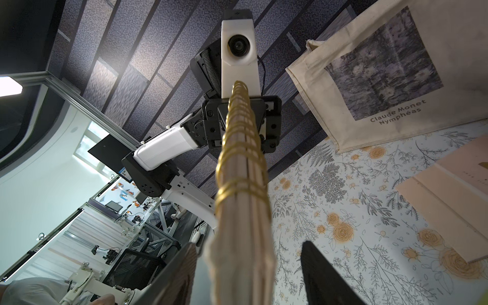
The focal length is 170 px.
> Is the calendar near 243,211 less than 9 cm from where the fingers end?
yes
